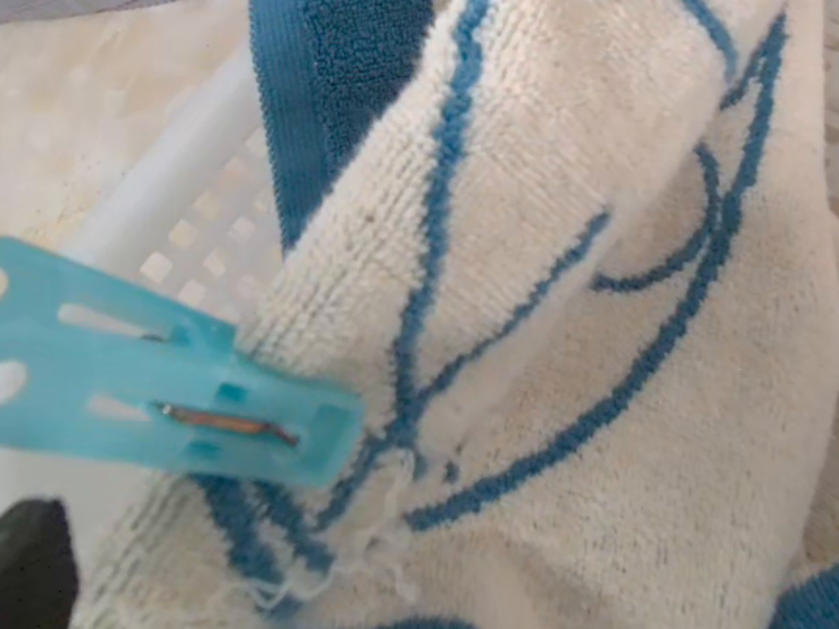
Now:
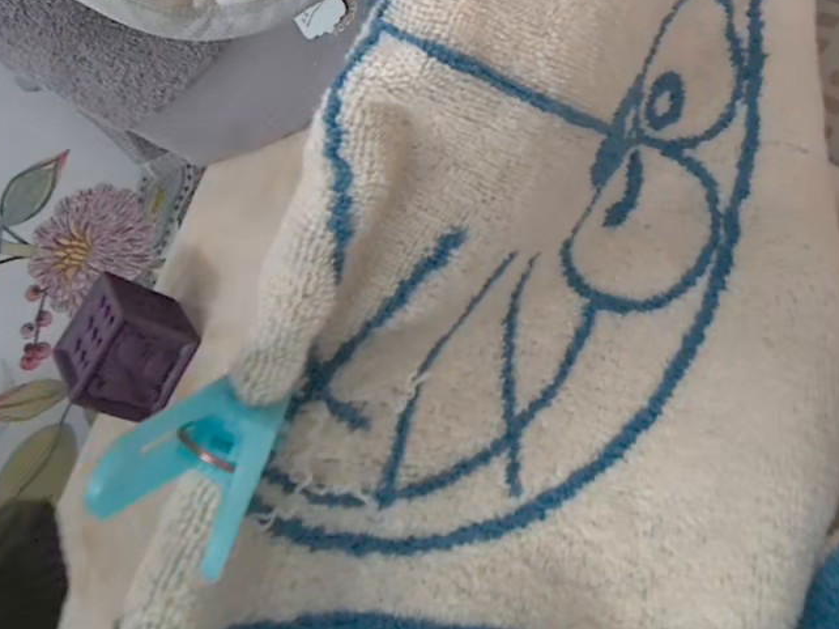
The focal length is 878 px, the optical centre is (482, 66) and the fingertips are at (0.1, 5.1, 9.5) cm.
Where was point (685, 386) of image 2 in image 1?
[657, 381]
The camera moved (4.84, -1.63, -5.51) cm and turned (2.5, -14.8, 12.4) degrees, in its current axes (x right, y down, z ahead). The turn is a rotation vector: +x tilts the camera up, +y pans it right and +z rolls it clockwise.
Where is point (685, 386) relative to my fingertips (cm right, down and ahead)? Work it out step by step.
Match in image 1: (657, 381)
Lens distortion: small
Without the rotation = (657, 381) rotated by (-2.5, 14.8, -12.4) degrees = (995, 383)
Disparity in x = 995 - 685 = 310 px
Pixels from centre = 995 - 482 = 513 px
Depth = (focal length * move right - pixels from centre * move ahead) / disparity = (878 * 4.84 - 513 * (-5.51)) / 310 = (4249.52 - (-2826.63)) / 310 = 7076.15 / 310 = 22.8 cm
Right of the camera: about 5.3 cm
Down from the camera: about 7.8 cm
From the fingertips = (right, down, depth) - fingertips = (5.3, 7.8, 22.8) - (0.1, 5.1, 9.5) = (5.2, 2.7, 13.3) cm
Between the fingers? no
